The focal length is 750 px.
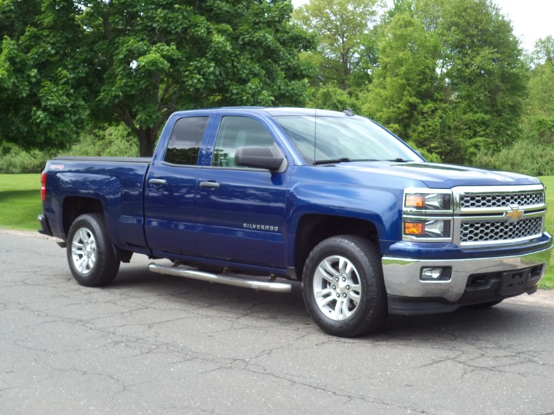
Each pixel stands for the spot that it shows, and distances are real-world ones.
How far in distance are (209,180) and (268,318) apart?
145cm

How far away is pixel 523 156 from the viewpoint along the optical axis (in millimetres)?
49582

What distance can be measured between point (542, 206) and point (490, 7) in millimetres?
51015

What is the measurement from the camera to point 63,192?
903cm

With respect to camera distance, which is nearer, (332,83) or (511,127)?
(511,127)

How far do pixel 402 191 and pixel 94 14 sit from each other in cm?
1639

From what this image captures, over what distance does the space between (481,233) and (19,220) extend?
16597mm

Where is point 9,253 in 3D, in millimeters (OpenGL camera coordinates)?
(-4363, -746, -12222)

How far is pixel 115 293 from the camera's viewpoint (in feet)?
27.9

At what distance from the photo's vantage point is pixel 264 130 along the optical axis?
711 centimetres

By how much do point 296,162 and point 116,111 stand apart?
17.1m

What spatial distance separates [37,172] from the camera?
62848mm

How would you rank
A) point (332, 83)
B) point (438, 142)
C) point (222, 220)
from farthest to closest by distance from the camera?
1. point (332, 83)
2. point (438, 142)
3. point (222, 220)

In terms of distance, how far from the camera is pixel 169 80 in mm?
21982

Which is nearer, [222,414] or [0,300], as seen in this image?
[222,414]

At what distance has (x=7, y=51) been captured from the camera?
19.2m

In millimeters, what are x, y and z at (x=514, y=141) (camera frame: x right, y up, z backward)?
(16911, 4702, -53234)

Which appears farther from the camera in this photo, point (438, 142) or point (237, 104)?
point (438, 142)

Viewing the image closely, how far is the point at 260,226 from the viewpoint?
6778mm

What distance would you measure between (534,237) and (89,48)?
54.2 ft

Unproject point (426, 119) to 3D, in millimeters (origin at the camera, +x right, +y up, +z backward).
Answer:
(10534, 6204, -52556)

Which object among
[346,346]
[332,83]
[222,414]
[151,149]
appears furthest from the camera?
[332,83]

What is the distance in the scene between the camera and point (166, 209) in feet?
25.1
